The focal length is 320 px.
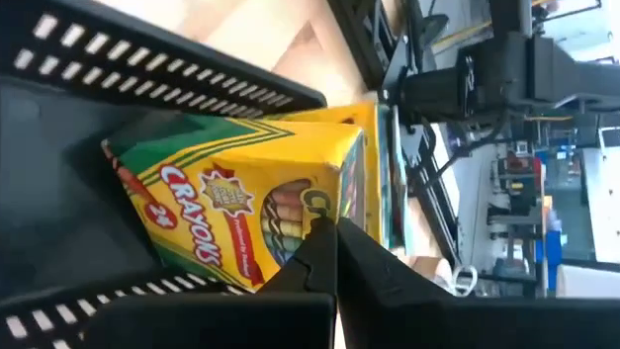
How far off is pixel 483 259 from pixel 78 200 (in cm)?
467.2

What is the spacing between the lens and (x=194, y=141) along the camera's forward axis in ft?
0.393

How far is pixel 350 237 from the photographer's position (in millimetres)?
88

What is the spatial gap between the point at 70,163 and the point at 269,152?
92 mm

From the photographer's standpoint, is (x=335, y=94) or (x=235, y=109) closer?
(x=235, y=109)

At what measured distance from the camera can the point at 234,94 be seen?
0.159 m

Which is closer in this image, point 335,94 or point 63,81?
point 63,81

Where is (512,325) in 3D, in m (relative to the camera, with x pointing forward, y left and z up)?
(0.036, -0.023, -0.017)

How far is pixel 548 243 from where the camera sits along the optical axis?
3795 millimetres

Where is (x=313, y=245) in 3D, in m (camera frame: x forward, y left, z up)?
(0.082, -0.001, -0.018)

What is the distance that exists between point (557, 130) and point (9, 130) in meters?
5.048

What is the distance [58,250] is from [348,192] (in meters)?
0.120

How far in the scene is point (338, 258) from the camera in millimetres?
86

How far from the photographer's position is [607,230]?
3582 millimetres

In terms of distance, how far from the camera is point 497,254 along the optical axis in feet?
13.434

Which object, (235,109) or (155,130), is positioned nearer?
(155,130)

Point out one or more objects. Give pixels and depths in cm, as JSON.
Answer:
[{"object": "yellow-green crayon box", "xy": [241, 209], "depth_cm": 11.7}]

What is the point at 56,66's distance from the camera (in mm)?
117
